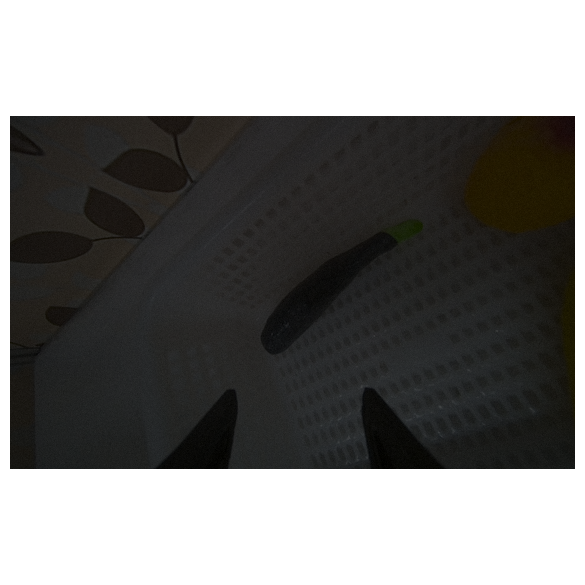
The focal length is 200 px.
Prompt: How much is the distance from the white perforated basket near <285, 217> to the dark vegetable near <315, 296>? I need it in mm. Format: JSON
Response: {"estimate_mm": 65}

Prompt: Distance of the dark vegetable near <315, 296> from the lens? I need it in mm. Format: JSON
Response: {"estimate_mm": 166}

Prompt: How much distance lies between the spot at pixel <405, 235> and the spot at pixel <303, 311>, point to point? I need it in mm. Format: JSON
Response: {"estimate_mm": 101}

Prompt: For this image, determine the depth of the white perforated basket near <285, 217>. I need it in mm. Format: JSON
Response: {"estimate_mm": 135}

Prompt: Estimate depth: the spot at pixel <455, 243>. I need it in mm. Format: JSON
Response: {"estimate_mm": 157}

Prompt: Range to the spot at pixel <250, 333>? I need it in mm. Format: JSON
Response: {"estimate_mm": 223}

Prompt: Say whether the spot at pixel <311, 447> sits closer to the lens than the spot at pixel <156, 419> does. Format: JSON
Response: {"estimate": false}

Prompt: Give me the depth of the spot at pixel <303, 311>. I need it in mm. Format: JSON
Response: {"estimate_mm": 171}

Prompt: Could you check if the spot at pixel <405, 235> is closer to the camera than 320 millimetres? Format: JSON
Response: {"estimate": true}

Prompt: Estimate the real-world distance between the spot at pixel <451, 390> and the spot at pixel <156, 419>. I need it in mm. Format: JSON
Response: {"estimate_mm": 216}

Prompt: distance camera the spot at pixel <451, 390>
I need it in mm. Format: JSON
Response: {"estimate_mm": 150}

